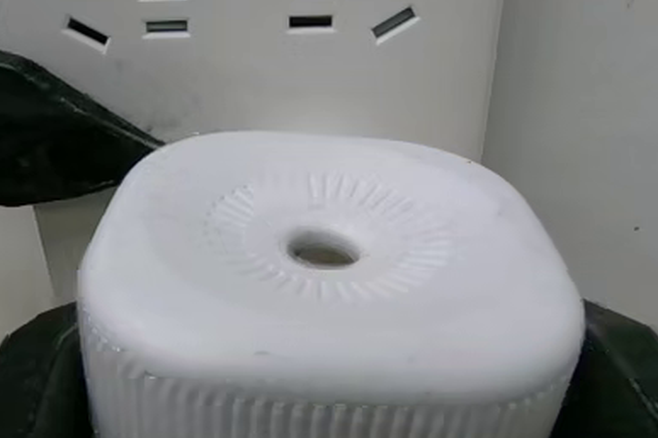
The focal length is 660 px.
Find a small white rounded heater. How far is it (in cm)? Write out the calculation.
Position in the image: (334, 323)
Endpoints: (88, 363), (561, 395)
Apparent span = √((561 − 88)² + (395 − 363)²) = 474 px
True span ≈ 5.0 cm
Depth = focal length × true span ÷ apparent span = 660 × 5.0 ÷ 474 = 7.0 cm
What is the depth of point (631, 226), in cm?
14.6
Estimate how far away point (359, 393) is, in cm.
6.2
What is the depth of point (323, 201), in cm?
9.1
